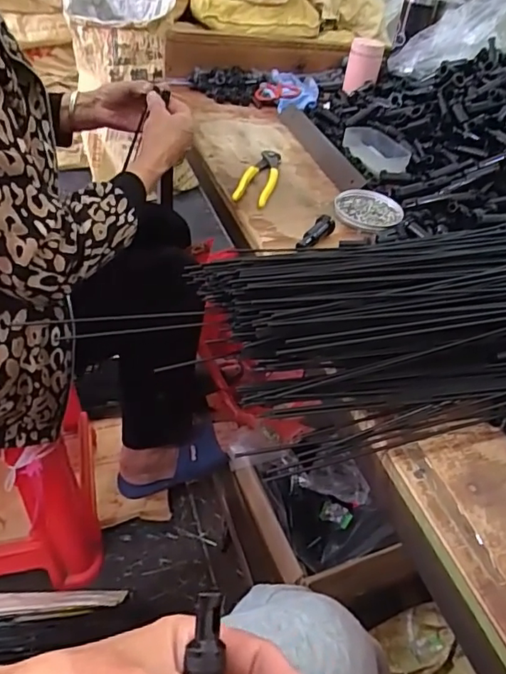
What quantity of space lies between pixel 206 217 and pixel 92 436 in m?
1.160

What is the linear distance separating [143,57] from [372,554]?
1.590 meters

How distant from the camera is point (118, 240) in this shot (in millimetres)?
645

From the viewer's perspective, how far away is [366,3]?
76.83 inches

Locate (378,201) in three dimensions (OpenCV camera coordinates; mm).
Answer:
(170, -184, 717)

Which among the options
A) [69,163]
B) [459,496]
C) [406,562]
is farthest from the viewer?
[69,163]

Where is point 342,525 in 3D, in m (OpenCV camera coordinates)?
(0.159, 0.331, 0.953)

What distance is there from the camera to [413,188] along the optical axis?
2.430ft

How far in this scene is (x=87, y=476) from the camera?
1198 mm

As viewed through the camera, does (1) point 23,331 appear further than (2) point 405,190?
No

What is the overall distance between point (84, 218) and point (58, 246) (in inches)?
2.04

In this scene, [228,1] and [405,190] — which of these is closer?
[405,190]

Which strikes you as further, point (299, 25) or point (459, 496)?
point (299, 25)

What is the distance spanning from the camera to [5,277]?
0.564 m

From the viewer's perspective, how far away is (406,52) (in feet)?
3.352

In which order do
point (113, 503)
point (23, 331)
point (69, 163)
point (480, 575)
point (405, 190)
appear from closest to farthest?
point (480, 575), point (23, 331), point (405, 190), point (113, 503), point (69, 163)

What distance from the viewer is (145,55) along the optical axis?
1696 millimetres

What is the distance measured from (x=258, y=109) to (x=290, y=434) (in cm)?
59.1

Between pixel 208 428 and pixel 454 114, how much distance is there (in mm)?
704

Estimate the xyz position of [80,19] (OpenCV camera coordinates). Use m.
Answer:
(-0.543, -0.999, 1.669)

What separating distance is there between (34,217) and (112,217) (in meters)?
0.096

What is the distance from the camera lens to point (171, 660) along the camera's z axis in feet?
0.803

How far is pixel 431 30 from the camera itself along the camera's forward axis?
3.250 ft
